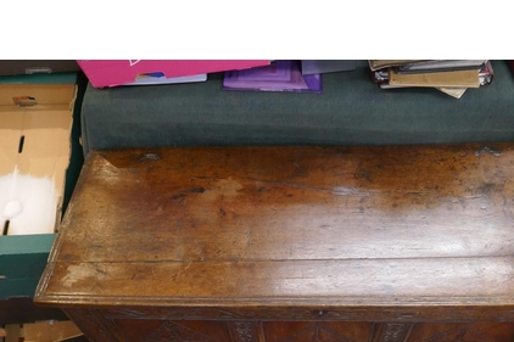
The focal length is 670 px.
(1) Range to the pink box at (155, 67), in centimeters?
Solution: 157.2 centimeters
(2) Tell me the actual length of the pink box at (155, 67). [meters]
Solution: 0.436 meters
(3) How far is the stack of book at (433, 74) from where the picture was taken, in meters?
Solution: 1.589 meters
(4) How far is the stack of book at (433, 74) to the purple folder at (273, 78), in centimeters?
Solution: 38.2 centimeters
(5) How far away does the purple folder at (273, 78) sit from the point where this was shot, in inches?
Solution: 64.2 inches
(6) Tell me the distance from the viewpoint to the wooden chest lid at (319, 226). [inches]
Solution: 62.2 inches
